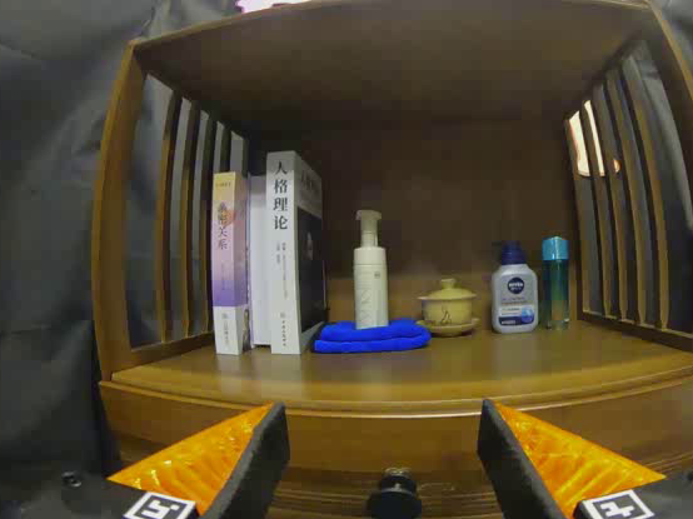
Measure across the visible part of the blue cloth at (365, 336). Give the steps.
Actual size ≈ 12.7 cm
Edge pixels: (316, 338), (429, 334)
Size in pixels = √((429 - 316)² + (338 - 334)²) = 113 px
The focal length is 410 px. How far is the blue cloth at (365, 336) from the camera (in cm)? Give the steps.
Depth = focal length · actual size / size in pixels = 410 · 12.7 / 113 = 46.1 cm
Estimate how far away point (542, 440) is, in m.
0.11
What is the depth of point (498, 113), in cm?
57.8
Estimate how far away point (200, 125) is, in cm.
49.5
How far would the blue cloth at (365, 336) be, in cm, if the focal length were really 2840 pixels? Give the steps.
Depth = focal length · actual size / size in pixels = 2840 · 12.7 / 113 = 319.2 cm
